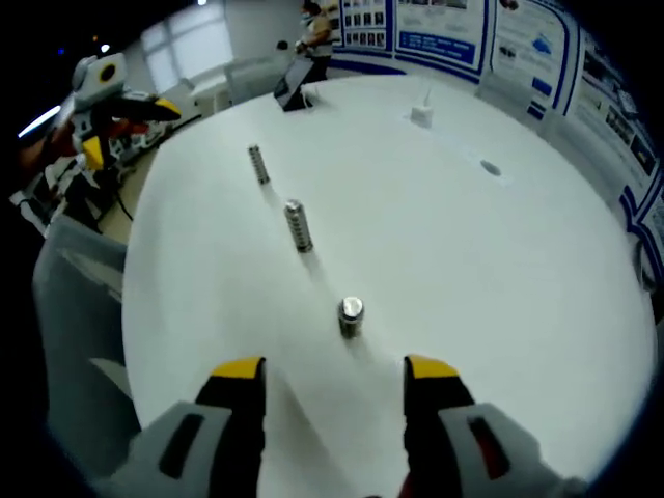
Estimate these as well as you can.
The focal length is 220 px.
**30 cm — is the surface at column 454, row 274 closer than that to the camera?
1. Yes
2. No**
1.

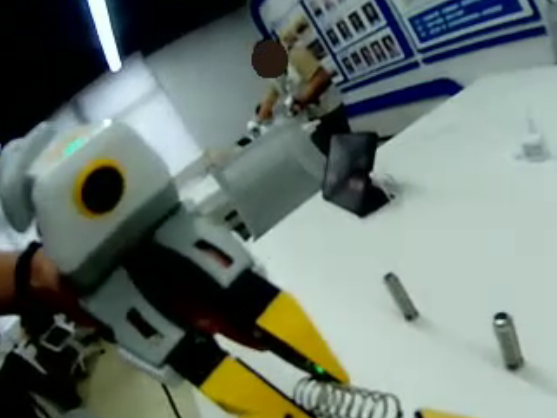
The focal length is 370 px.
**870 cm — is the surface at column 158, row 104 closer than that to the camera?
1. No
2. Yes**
2.

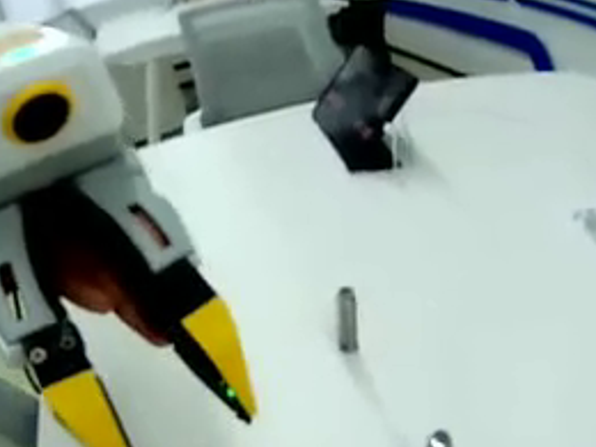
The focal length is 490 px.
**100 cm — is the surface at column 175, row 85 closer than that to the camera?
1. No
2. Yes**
1.

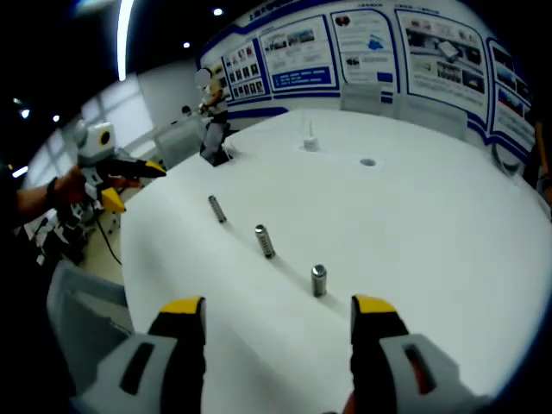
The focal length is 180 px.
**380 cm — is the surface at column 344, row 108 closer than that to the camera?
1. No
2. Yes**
2.

